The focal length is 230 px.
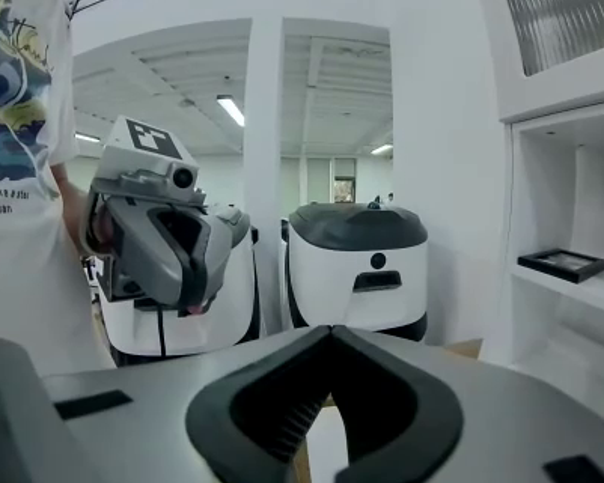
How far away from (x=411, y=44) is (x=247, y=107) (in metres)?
1.062

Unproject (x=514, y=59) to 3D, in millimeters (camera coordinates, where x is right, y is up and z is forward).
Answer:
(324, 285, 198)

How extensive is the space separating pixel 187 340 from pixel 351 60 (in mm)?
2771

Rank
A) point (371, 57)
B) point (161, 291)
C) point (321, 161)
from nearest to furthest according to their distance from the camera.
1. point (161, 291)
2. point (371, 57)
3. point (321, 161)

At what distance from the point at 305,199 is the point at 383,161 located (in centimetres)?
212.3

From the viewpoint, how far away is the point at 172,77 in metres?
2.291

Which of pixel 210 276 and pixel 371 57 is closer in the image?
pixel 210 276

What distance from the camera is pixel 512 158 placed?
0.267 m

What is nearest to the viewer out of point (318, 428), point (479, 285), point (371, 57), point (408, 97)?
point (318, 428)

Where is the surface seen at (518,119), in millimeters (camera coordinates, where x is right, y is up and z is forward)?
(338, 190, 233)

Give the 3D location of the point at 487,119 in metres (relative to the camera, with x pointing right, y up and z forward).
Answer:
(0.621, 0.412, 0.556)

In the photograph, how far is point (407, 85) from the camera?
106.6 cm

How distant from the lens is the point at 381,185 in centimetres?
517.9

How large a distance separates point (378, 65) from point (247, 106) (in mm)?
1785

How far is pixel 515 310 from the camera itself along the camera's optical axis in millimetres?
317

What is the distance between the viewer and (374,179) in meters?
5.157

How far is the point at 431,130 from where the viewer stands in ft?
2.970

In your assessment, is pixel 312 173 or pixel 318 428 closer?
pixel 318 428

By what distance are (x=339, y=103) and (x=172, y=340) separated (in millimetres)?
3643

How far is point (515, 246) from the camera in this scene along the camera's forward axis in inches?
11.42

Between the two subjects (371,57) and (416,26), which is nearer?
(416,26)

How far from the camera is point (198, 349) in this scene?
0.649 meters

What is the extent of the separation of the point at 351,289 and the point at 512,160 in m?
0.557
